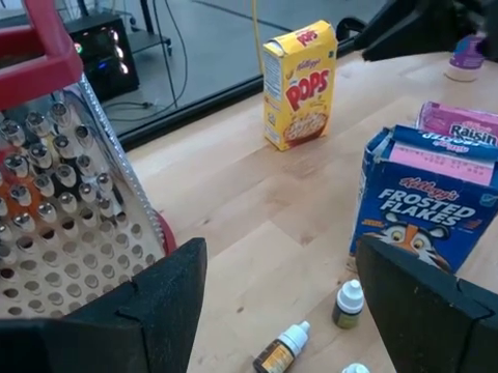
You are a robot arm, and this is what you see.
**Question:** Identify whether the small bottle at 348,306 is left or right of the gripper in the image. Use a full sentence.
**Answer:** Relative to my fingers, the small bottle at 348,306 is on my right.

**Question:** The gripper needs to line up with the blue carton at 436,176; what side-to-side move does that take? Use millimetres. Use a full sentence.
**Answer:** Measured sideways from the fingers, the position of the blue carton at 436,176 is 96 mm right.

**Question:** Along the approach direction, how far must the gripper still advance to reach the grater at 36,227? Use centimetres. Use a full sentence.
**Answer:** Ignoring sideways offset, the grater at 36,227 is ahead of the fingertips along the approach axis by 8.4 cm.

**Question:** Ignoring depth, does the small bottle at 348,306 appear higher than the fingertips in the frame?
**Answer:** No.

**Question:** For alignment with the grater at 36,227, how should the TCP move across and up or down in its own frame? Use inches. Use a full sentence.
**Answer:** It's 5.4 in left and 1.3 in down in the gripper's frame.

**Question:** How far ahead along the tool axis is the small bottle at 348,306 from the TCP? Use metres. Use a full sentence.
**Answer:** Counting only the direction the gripper points, the small bottle at 348,306 is ahead of the jaw tips by 0.092 m.

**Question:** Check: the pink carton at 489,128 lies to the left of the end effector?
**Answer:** No

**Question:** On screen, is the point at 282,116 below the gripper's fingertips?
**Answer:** No.

